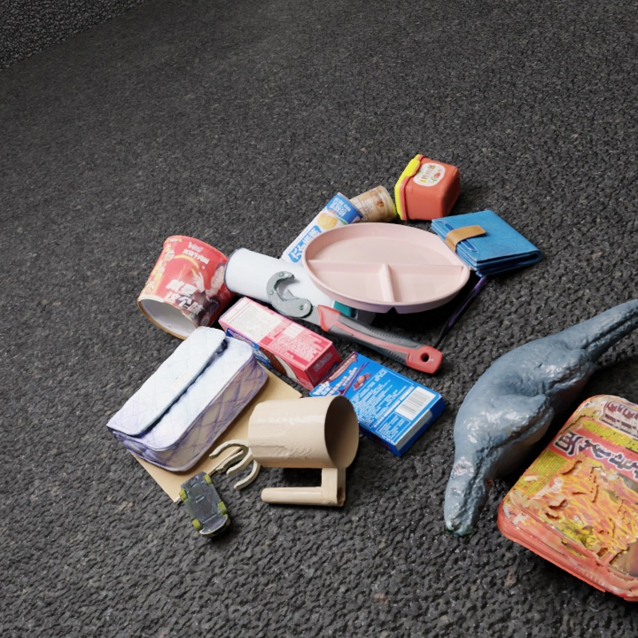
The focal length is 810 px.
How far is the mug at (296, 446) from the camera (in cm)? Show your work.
Edge pixels: (247, 444), (358, 444)
Actual size parallel to the image plane ≈ 12.8 cm
Apparent size = 358 − 247 = 111 px
Depth = focal length × actual size / apparent size = 810 × 12.8 / 111 = 93.4 cm
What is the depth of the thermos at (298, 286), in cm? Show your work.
Edge pixels: (228, 257), (369, 323)
Actual size parallel to the image plane ≈ 21.9 cm
Apparent size = √((369 − 228)² + (323 − 257)²) = 156 px
Depth = focal length × actual size / apparent size = 810 × 21.9 / 156 = 113.7 cm
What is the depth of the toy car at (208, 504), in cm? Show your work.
Edge pixels: (188, 479), (218, 533)
Actual size parallel to the image plane ≈ 7.3 cm
Apparent size = √((218 − 188)² + (533 − 479)²) = 62 px
Depth = focal length × actual size / apparent size = 810 × 7.3 / 62 = 95.4 cm
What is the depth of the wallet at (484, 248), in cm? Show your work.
Edge pixels: (431, 223), (540, 258)
Actual size parallel to the image plane ≈ 15.9 cm
Apparent size = √((540 − 431)² + (258 − 223)²) = 114 px
Depth = focal length × actual size / apparent size = 810 × 15.9 / 114 = 113.0 cm
